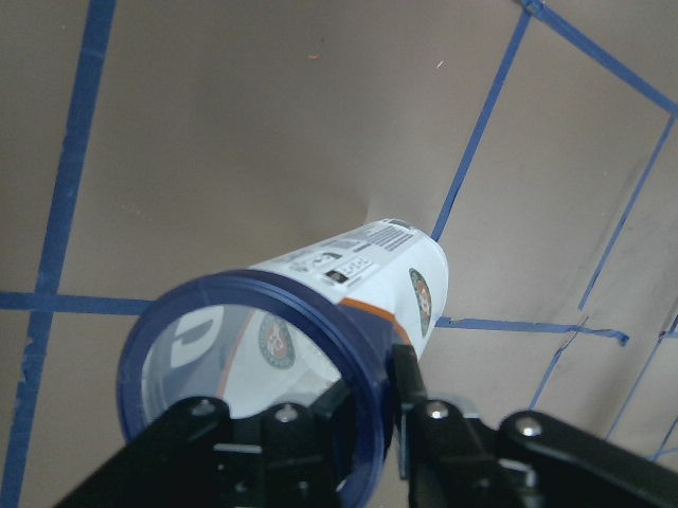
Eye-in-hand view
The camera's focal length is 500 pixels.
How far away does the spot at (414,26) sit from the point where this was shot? 11.4 in
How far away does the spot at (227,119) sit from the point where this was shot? 10.1 in
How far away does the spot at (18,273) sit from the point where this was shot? 9.2 in
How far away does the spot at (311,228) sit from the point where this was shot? 12.2 in
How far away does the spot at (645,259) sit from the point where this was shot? 21.8 in
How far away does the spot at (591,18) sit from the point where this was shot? 14.2 in
